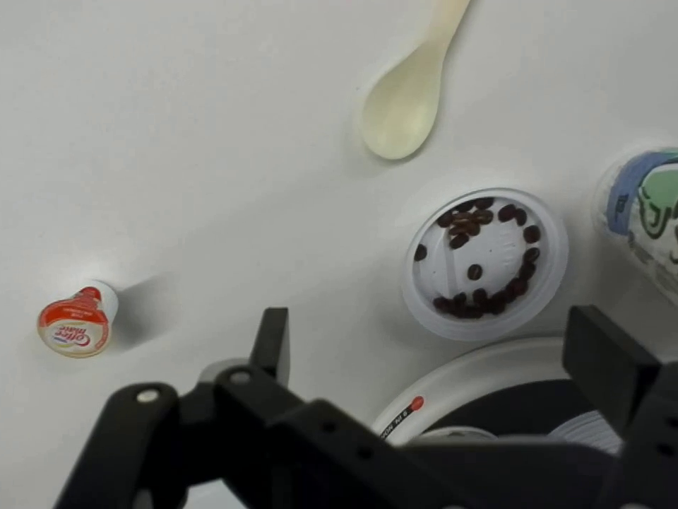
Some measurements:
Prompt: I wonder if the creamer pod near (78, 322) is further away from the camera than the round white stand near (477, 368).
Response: No

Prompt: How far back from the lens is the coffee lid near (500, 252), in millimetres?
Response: About 293 millimetres

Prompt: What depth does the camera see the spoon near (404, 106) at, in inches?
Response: About 10 inches

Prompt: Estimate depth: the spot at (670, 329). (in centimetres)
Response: About 33 centimetres

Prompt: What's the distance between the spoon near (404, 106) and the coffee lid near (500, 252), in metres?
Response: About 0.10 metres

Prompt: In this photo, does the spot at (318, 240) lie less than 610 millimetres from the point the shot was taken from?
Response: Yes

